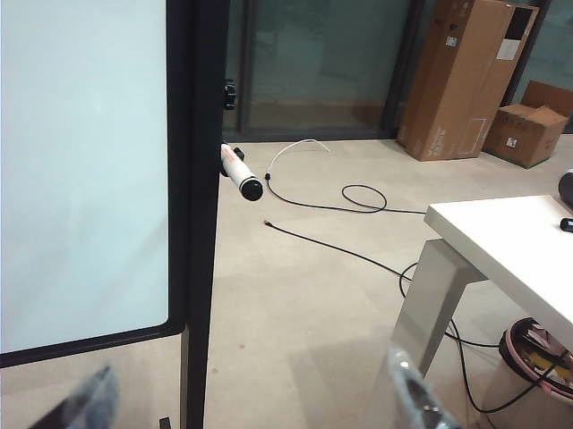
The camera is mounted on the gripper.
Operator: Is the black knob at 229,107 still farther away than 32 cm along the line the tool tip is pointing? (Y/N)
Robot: N
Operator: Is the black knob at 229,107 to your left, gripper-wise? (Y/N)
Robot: Y
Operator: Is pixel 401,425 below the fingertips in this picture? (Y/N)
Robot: Y
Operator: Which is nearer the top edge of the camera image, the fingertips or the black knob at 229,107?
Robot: the black knob at 229,107
